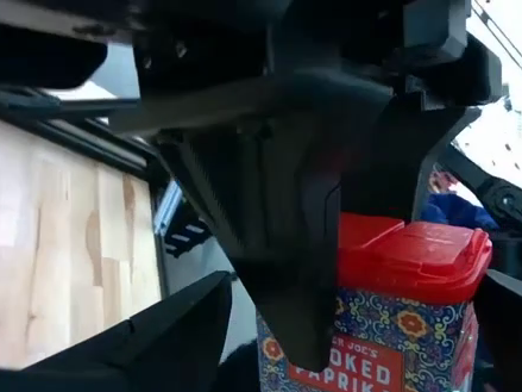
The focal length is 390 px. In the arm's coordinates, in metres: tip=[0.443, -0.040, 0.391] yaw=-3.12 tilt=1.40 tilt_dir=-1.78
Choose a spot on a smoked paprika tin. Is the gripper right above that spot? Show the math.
Smoked paprika tin: at (390, 328)
Spot straight below the gripper: (351, 285)
Offset right in the image ≈ 0.007 m
Offset up in the image ≈ -0.014 m
Image right, in the arm's axes = (cos(yaw), sin(yaw)) = (cos(-3.12), sin(-3.12)) = (-1.000, -0.022)
Image up, in the arm's axes = (-sin(yaw), cos(yaw)) = (0.022, -1.000)
Move = offset right × image right + offset up × image up = 0.007 × (-1.000, -0.022) + (-0.014) × (0.022, -1.000) = (-0.007, 0.014) m
Target = tip + move = (0.443, -0.040) + (-0.007, 0.014) = (0.436, -0.026) m
Distance to move = √((-0.007)² + 0.014²) = 0.016 m
Lined up (within 0.02 m)? 0.016 < 0.02, so yes
